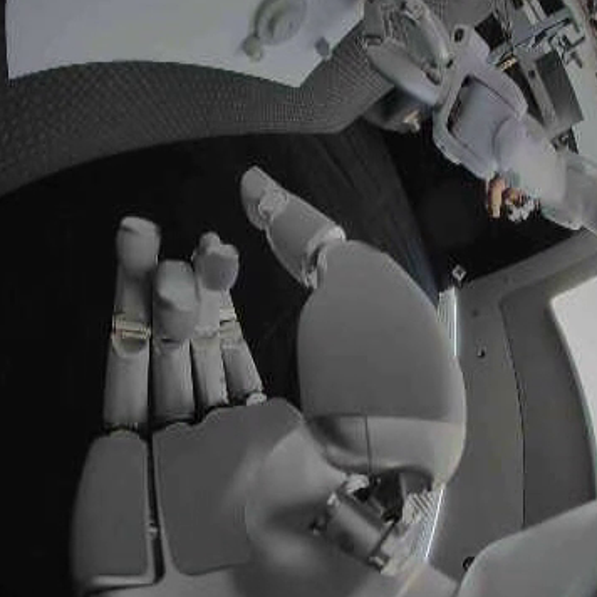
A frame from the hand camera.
Looking at point x=262, y=72 and point x=353, y=91, what sits nearer the lens is point x=262, y=72.
From the viewpoint of this photo, point x=458, y=207 is 2.918 meters away.
The estimated depth of point x=113, y=145 from the camera is 0.179 meters.
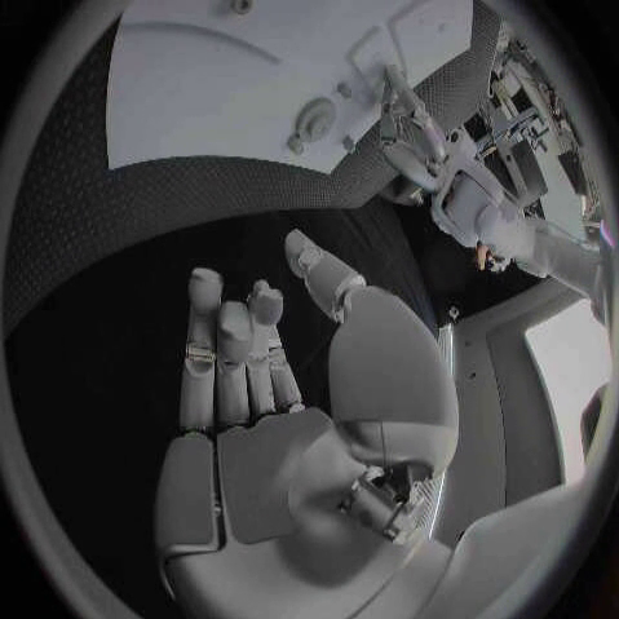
Looking at point x=362, y=226 and point x=257, y=136, what sits nearer the lens is point x=257, y=136.
From the viewpoint of this photo, point x=390, y=255 is 2.249 meters away.
The estimated depth of point x=291, y=127 from the camera is 0.189 meters.
